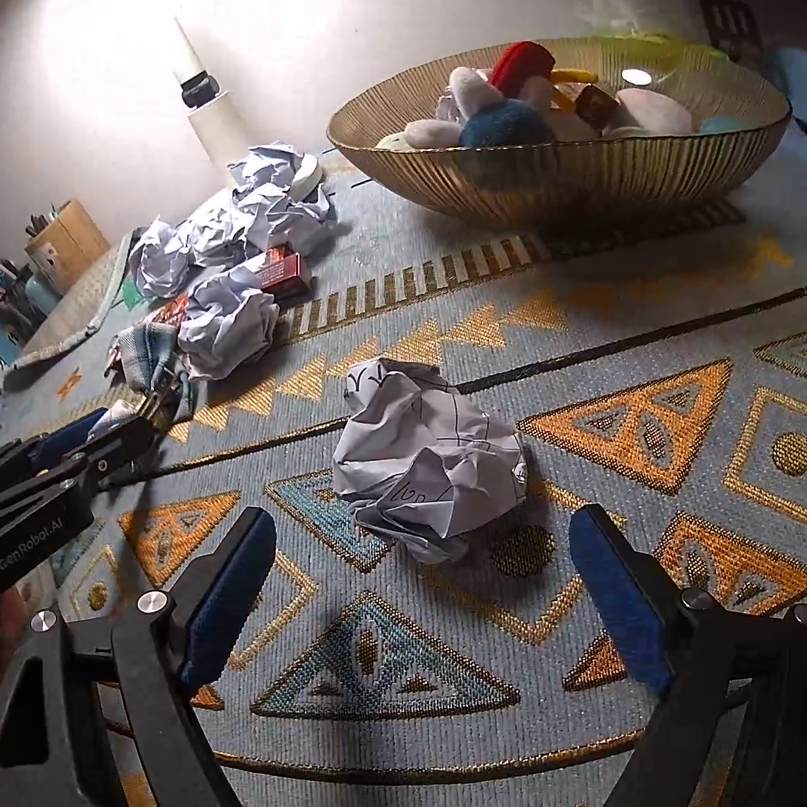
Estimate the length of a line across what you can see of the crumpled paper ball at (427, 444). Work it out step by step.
Actual size ≈ 4.7 cm
Endpoints: (363, 527), (465, 397)
Apparent size = √((465 - 363)² + (527 - 397)²) = 165 px
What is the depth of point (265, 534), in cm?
10.3
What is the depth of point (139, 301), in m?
0.329
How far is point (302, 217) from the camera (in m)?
0.235
